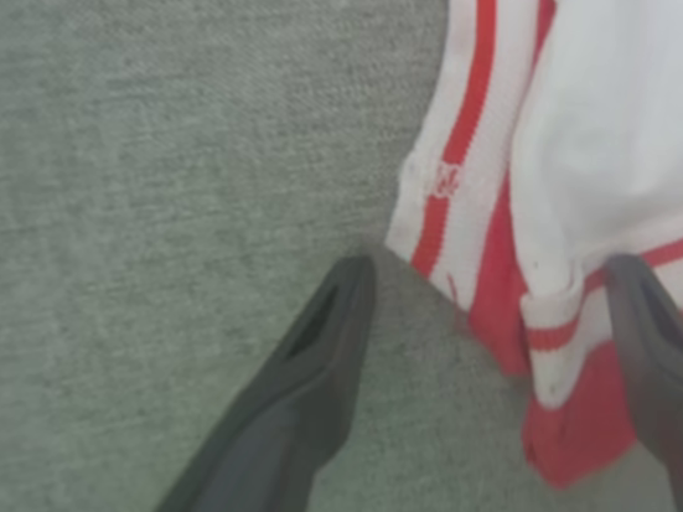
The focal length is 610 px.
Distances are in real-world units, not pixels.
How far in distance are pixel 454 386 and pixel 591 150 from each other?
0.048 m

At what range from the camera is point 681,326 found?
76 millimetres

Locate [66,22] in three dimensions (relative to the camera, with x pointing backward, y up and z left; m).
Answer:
(-0.109, 0.037, 0.042)

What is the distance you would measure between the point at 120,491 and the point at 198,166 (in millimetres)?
54

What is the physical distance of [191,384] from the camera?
0.364ft

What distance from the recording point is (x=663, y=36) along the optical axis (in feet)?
0.294

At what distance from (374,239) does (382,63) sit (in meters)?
0.030

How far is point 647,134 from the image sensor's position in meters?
0.089

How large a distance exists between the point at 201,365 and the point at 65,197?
3.4cm

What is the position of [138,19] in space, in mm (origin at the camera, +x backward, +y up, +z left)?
(-108, 38, 32)

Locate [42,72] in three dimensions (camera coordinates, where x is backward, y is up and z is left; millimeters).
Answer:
(-109, 29, 45)

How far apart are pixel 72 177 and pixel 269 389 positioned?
5.2 centimetres

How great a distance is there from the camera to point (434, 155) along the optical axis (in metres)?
0.102

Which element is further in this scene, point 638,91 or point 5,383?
point 5,383

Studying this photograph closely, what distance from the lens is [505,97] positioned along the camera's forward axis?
3.83 inches

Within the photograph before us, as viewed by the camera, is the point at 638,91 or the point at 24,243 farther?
the point at 24,243

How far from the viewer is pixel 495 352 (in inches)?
4.16

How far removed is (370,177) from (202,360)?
0.041 meters

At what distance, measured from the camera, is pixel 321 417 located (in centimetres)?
8.3

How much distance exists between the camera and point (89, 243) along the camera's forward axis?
0.110m
